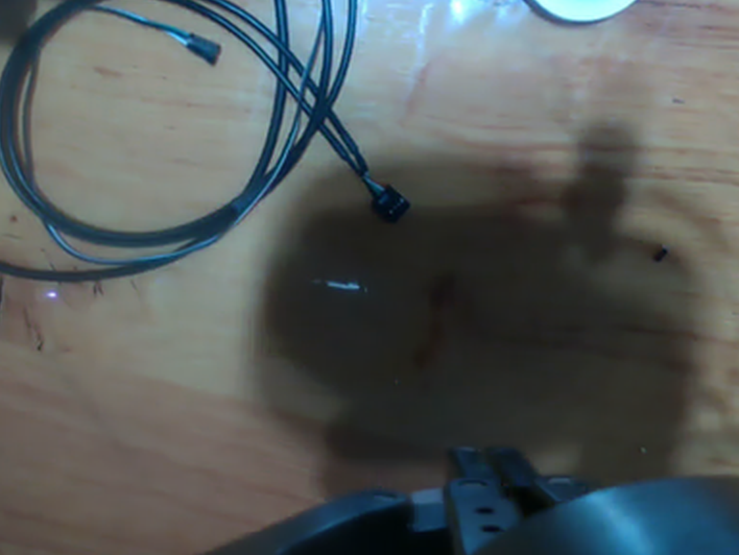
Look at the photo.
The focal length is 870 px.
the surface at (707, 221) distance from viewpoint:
41.5 centimeters
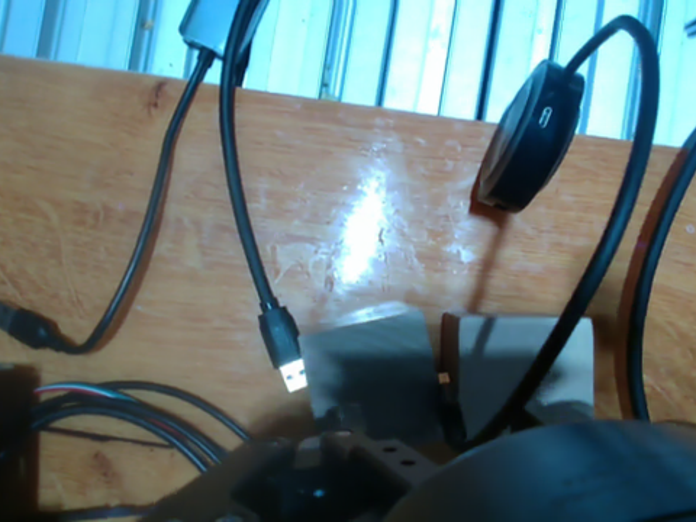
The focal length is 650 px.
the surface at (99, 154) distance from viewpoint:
29.9 centimeters
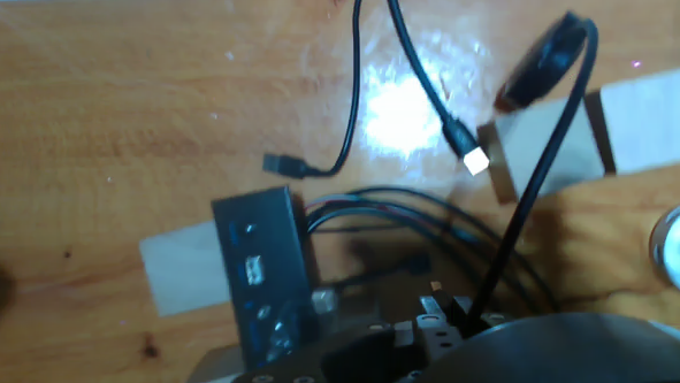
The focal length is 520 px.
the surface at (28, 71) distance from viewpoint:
36.1 centimeters
